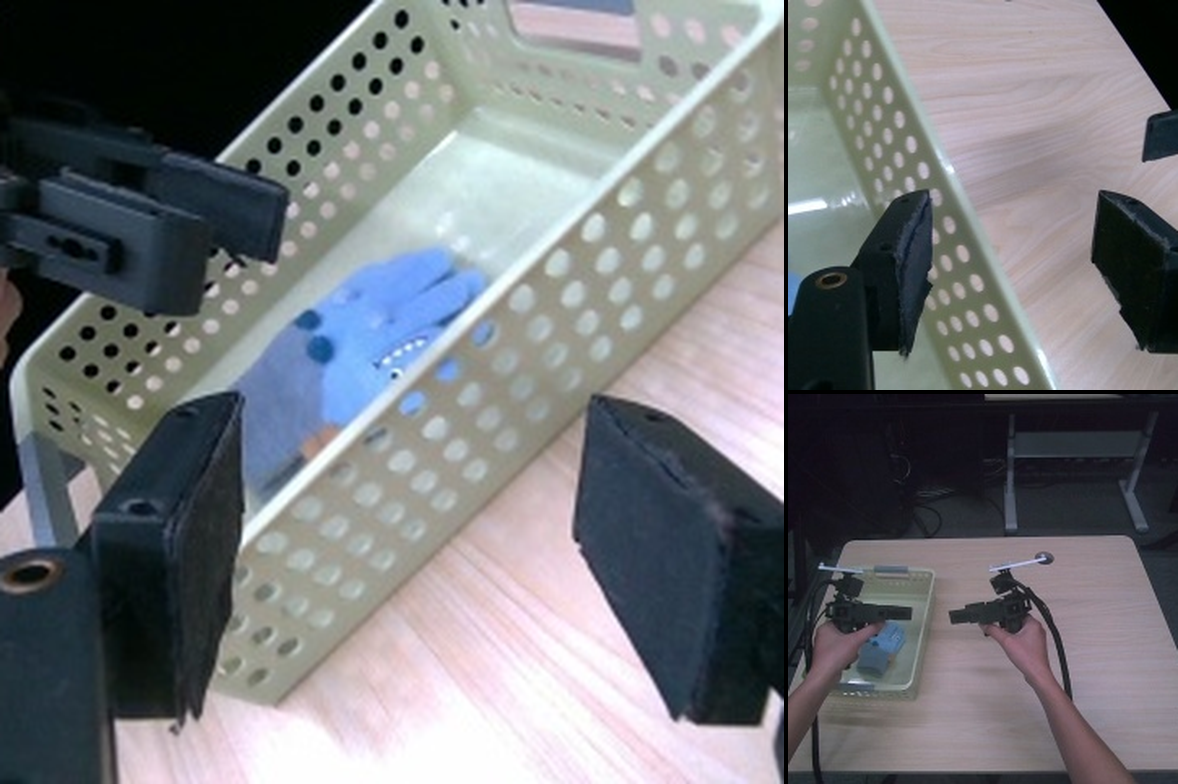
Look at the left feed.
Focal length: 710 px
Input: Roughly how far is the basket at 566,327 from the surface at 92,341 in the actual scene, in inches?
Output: Approximately 9.5 inches
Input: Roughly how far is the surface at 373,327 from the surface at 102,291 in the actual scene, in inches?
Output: Approximately 6.5 inches
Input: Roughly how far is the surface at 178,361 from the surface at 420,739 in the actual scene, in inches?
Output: Approximately 9.5 inches
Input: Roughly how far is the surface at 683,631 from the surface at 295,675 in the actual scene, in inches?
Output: Approximately 8.2 inches
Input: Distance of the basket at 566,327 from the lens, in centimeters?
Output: Approximately 23.3 centimeters
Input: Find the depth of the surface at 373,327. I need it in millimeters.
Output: Approximately 315 millimeters
